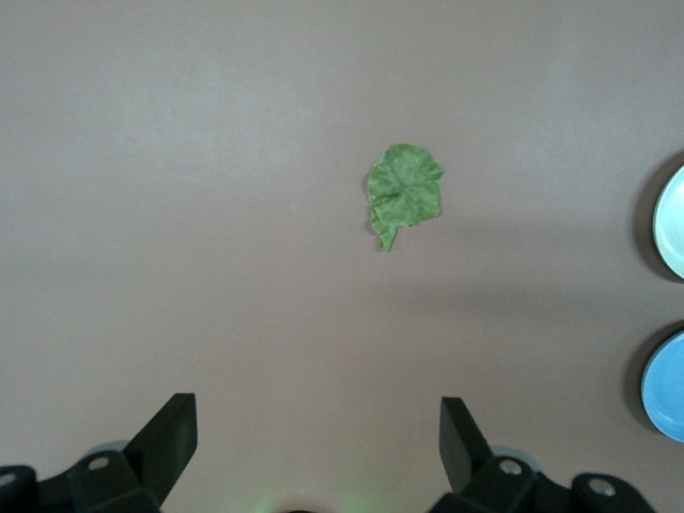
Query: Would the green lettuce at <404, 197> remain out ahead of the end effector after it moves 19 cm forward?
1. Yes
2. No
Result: 1. Yes
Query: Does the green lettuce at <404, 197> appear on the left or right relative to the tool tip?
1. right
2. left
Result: 1. right
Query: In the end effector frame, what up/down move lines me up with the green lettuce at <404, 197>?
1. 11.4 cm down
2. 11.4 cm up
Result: 2. 11.4 cm up
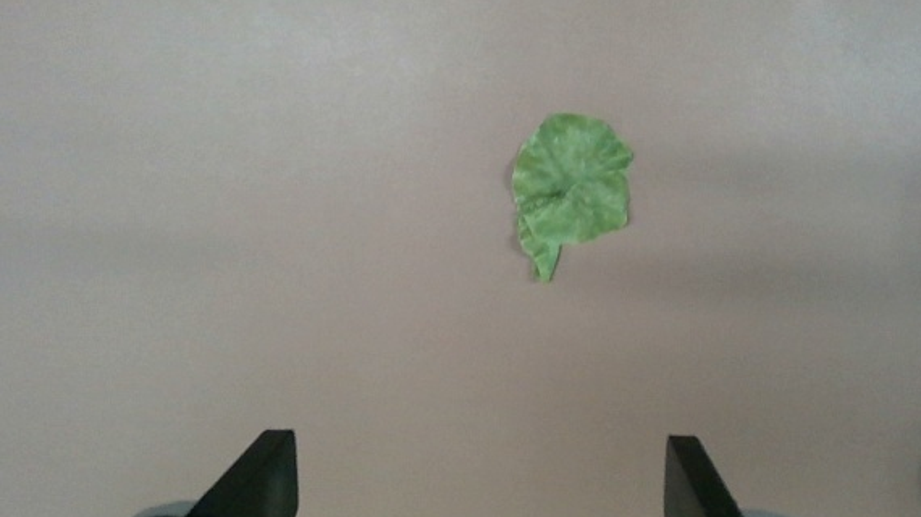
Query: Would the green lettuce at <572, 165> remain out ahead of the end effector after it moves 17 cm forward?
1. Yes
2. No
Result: 1. Yes
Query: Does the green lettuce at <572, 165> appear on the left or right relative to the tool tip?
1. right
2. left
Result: 1. right
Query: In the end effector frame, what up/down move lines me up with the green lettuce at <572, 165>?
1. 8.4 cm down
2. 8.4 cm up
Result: 2. 8.4 cm up
